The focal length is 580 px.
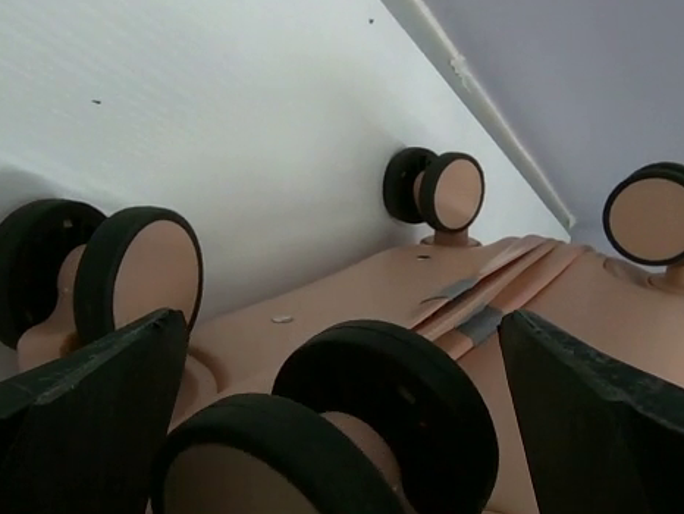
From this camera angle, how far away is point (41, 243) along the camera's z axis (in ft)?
0.627

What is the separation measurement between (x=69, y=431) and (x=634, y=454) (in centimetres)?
8.3

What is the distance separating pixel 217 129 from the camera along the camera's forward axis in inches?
10.53

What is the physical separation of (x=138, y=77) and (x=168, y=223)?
7.0 cm

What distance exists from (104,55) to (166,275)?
0.088 meters

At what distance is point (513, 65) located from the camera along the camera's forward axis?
0.480 metres

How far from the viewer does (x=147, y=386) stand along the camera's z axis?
12.3cm

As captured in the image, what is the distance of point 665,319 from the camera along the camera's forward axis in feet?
0.988

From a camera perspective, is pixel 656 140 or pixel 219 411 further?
pixel 656 140

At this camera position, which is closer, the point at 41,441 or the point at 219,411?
the point at 41,441

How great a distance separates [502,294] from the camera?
0.954 ft

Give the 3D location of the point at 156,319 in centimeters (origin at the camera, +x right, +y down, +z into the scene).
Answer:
(-4.1, 1.4, 13.0)

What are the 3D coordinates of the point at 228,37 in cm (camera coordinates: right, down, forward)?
(-5.2, -10.1, 26.3)

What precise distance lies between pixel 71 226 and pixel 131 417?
10.7 cm

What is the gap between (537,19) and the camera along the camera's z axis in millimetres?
405

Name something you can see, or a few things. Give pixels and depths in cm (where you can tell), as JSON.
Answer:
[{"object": "black-and-peach wheel", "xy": [332, 476]}, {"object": "raised rail", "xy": [479, 94], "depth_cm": 52.4}]

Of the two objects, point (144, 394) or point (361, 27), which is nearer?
point (144, 394)

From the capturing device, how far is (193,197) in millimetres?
262
